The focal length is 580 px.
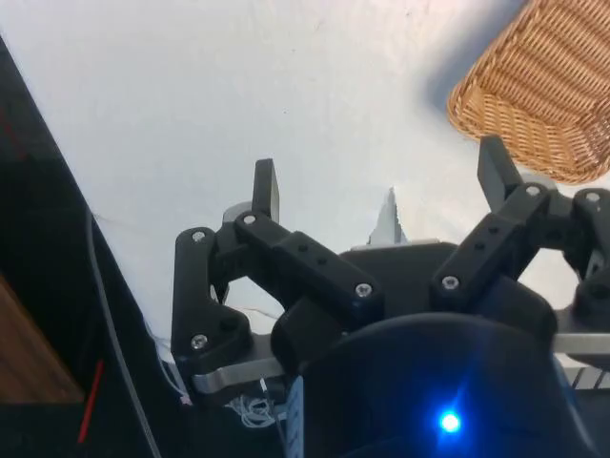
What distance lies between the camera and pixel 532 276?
2.665ft

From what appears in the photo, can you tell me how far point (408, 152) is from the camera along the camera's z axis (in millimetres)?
654

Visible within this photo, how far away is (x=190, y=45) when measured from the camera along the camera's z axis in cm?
56.2

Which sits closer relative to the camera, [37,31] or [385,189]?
[37,31]

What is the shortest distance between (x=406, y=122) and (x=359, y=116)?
5.1 cm

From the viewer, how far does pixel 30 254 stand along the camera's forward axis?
4.458ft

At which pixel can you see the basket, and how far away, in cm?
(534, 104), 59.3 cm

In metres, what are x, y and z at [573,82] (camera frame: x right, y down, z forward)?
(0.262, -0.154, 0.575)

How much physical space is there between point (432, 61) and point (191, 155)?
28.0 cm

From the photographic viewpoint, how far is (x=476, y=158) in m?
0.661

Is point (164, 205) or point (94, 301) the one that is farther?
point (94, 301)

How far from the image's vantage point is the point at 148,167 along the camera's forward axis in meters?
0.673

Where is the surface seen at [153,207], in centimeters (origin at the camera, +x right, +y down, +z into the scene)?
(-18.9, -3.9, 71.9)

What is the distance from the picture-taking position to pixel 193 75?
0.586 m

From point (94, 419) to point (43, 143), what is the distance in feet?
2.353

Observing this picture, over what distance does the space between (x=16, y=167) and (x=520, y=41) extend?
1317 mm

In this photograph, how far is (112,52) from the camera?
567mm
